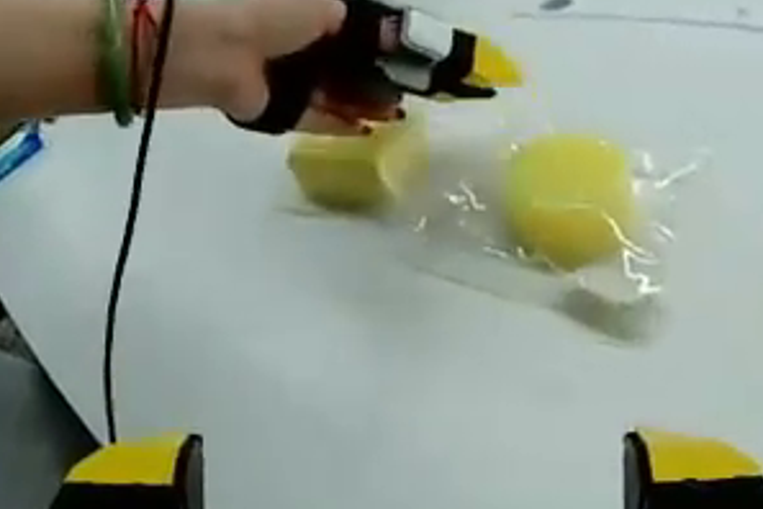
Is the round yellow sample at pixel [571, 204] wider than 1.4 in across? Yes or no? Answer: Yes
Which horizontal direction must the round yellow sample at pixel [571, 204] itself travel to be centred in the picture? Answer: Left
